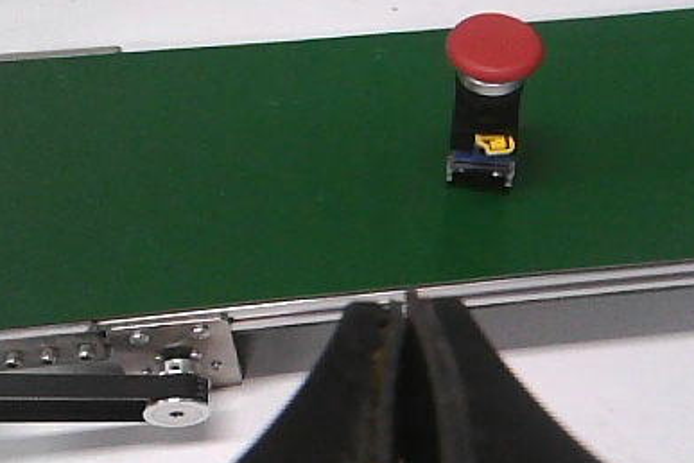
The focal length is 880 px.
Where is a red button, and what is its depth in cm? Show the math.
Pixel: (492, 47)
Endpoints: (447, 47), (542, 47)
Apparent size = 542 - 447 = 95 px
Actual size ≈ 3.8 cm
Distance from the camera = focal length × actual size / apparent size = 880 × 3.8 / 95 = 35.2 cm
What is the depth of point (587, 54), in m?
0.448
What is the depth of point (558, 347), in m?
0.429
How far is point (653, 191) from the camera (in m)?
0.398
